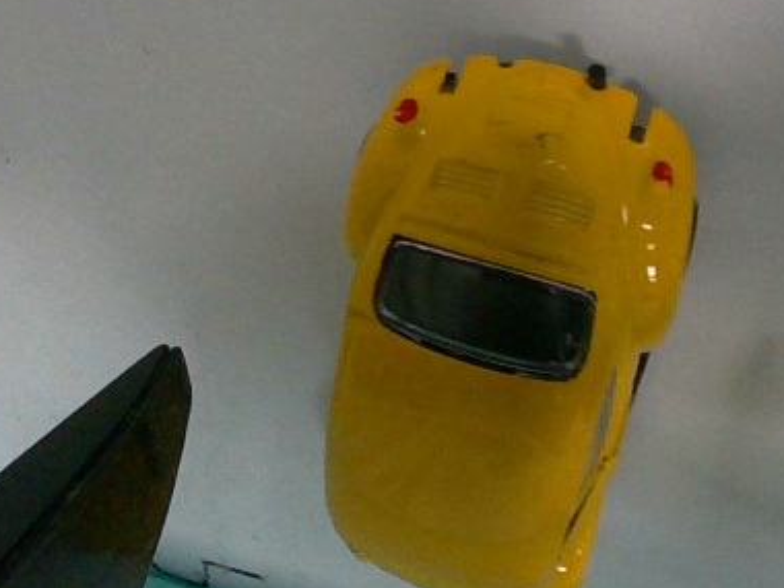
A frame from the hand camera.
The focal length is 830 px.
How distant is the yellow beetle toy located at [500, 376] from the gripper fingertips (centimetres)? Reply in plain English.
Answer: The yellow beetle toy located at [500, 376] sits 0.7 centimetres from the gripper's fingertips.
